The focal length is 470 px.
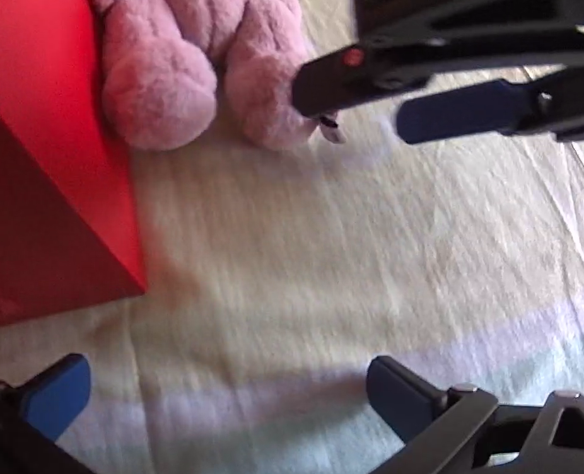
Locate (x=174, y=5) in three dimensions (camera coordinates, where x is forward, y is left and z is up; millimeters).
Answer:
(166, 44, 92)

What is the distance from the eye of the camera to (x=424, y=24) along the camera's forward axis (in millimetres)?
78

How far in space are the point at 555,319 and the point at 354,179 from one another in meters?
0.10

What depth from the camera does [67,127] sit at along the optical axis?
0.11 meters

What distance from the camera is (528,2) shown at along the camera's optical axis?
66 mm

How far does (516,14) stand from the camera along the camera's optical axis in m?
0.07

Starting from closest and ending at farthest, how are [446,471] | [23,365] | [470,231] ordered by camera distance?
1. [446,471]
2. [23,365]
3. [470,231]

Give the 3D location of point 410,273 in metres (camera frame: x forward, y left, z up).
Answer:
(0.171, -0.044, -0.013)

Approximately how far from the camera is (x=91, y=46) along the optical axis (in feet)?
0.49

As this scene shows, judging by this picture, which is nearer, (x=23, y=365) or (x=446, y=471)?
(x=446, y=471)

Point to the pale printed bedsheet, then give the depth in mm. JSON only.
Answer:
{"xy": [315, 256], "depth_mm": 172}

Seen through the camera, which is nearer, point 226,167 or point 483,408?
point 483,408

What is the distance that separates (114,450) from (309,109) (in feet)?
0.42

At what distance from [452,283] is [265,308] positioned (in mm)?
70

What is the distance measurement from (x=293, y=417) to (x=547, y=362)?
0.10 metres

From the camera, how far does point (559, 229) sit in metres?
0.18

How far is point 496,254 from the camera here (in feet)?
0.57

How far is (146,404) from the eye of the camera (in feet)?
0.49
